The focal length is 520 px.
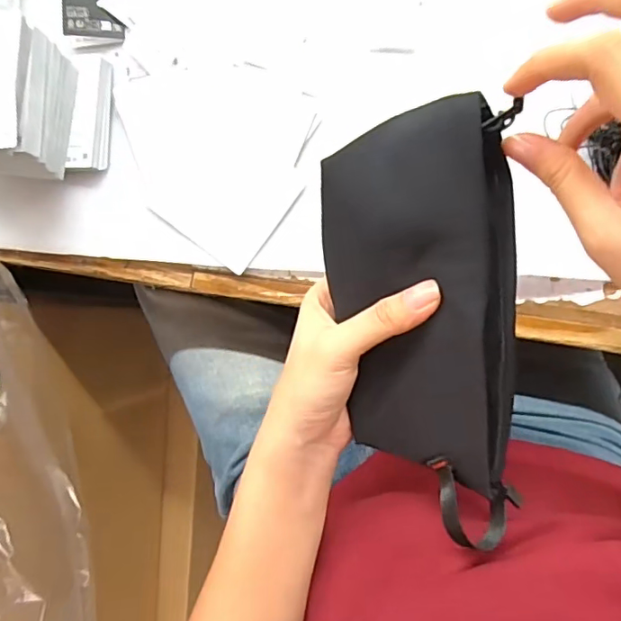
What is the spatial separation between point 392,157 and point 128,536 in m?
0.73

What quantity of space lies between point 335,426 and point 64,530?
0.33 m

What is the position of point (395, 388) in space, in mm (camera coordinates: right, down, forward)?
(45, 41, 277)

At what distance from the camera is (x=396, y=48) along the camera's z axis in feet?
1.28

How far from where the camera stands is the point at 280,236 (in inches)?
15.55

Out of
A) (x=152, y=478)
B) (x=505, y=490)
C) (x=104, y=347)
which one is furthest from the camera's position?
(x=152, y=478)

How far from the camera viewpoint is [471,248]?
23.3 centimetres

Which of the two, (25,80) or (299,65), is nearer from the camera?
(25,80)

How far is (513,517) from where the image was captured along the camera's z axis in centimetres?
28.1

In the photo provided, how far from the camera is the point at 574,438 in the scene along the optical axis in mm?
401

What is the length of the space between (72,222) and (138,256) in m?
0.07

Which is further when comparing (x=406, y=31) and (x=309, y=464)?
(x=406, y=31)

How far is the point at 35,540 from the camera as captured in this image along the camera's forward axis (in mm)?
444

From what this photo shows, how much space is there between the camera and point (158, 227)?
0.41 m

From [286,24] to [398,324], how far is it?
0.28 m

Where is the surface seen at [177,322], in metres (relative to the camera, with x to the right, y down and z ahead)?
(-0.126, 0.011, 0.495)

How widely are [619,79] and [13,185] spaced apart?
0.43 meters

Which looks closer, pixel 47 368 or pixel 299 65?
pixel 299 65

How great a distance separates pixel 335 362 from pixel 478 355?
68mm

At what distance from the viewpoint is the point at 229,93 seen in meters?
0.40

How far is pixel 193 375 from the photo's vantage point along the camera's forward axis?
0.48 metres

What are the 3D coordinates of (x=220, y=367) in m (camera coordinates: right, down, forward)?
(-0.080, 0.050, 0.463)

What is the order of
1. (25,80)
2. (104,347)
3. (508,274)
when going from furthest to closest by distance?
(104,347) → (25,80) → (508,274)
